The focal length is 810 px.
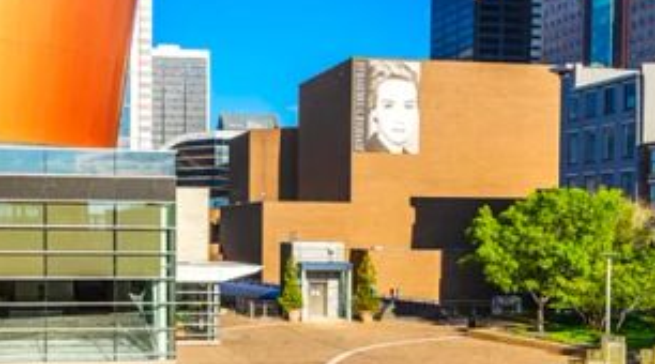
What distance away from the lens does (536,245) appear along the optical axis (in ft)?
140

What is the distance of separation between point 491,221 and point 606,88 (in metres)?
26.7

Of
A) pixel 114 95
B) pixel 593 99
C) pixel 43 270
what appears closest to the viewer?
pixel 43 270

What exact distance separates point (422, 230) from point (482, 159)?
7616 mm

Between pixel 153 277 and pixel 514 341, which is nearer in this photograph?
pixel 153 277

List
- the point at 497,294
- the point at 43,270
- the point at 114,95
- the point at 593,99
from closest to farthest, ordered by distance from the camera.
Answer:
the point at 43,270, the point at 114,95, the point at 497,294, the point at 593,99

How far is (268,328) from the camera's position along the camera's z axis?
44308 millimetres

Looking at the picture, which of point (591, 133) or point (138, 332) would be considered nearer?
point (138, 332)

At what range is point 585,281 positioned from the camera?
1568 inches

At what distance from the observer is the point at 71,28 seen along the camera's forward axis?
34732 millimetres

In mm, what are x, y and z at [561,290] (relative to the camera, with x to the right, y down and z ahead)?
(10817, 4958, 40451)

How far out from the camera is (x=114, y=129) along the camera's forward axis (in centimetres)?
3910

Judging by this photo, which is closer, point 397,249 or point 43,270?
point 43,270

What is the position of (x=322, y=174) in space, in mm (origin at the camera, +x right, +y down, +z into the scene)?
(-604, -716, 70848)

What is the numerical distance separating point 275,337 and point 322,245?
16.8m

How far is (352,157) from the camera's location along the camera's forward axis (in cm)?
6411

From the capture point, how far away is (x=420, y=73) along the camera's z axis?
65.2 metres

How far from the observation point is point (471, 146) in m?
66.9

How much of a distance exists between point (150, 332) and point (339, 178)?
118ft

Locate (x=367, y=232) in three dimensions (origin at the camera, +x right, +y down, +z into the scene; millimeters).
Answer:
(2857, 3754, 63765)

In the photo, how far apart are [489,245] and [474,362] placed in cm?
1103

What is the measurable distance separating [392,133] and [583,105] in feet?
57.3

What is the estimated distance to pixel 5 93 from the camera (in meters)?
32.9
